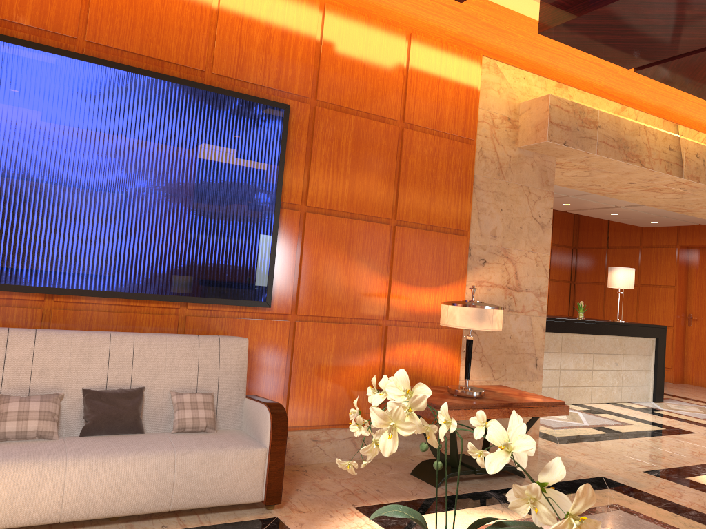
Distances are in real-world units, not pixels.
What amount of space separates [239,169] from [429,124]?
1.74 m

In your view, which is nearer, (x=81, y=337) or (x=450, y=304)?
(x=81, y=337)

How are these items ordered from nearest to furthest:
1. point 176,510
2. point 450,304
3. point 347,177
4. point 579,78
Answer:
point 176,510 < point 450,304 < point 347,177 < point 579,78

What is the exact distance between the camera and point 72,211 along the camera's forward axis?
3.64m

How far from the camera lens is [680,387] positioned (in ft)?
37.0

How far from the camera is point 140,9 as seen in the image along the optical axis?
3.92 metres

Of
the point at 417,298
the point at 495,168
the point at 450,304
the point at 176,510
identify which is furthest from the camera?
the point at 495,168

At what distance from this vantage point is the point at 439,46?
5155 mm

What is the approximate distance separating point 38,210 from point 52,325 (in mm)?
685

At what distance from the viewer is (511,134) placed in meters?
5.61

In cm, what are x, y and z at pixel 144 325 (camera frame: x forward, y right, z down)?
(389, -133, 54)

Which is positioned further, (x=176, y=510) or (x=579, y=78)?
(x=579, y=78)

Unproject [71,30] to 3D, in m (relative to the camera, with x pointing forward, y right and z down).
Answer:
(3.71, -1.71, -1.27)

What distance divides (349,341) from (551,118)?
266cm

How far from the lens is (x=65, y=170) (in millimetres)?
3627

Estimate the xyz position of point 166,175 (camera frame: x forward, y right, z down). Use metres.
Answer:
(3.93, -1.20, -0.41)

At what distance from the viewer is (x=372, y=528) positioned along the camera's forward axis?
3387 mm

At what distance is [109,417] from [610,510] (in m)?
3.23

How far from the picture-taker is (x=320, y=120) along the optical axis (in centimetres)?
456

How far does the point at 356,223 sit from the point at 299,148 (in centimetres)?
73

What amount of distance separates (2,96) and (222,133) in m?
1.29

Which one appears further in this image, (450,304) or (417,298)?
(417,298)

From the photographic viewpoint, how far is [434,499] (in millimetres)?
3953
